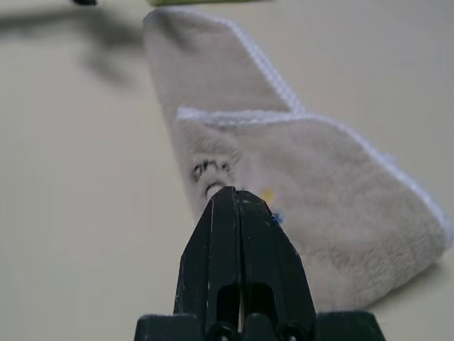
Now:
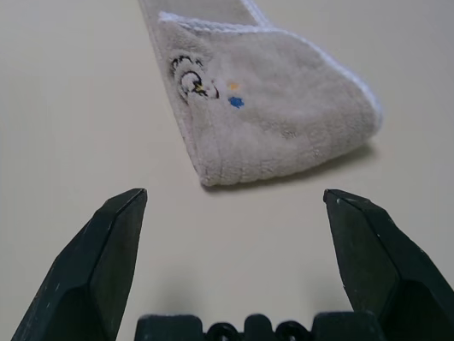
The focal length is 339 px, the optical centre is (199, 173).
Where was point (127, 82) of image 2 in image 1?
[145, 195]
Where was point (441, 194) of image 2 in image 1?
out of view
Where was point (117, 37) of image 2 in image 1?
[133, 135]
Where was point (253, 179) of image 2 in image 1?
hidden
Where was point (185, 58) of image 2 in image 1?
[209, 165]
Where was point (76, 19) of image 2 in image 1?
[89, 115]
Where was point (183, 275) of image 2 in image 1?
out of view
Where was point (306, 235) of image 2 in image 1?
out of view
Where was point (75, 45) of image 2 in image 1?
[87, 149]
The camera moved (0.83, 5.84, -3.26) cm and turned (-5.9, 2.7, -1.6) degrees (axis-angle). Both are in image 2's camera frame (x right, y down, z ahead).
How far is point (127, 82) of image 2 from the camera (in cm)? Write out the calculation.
Same point in image 1: (145, 195)
Lens distortion: small
Corrected for the turn = (145, 195) rotated by (5.9, -2.7, 1.6) degrees = (128, 158)
Parallax in y = 158 − 82 = 76 px
Pixels from centre = 158 − 173 = -15 px
Depth = (focal length × move down − pixels from centre × move ahead) / parallax = (339 × 5.84 − (-15) × (-3.26)) / 76 = (1979.76 − 48.9) / 76 = 1930.86 / 76 = 25.4 cm
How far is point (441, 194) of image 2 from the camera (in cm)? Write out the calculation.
Same point in image 1: out of view, so can't triangulate
Depth ≈ 23.5 cm
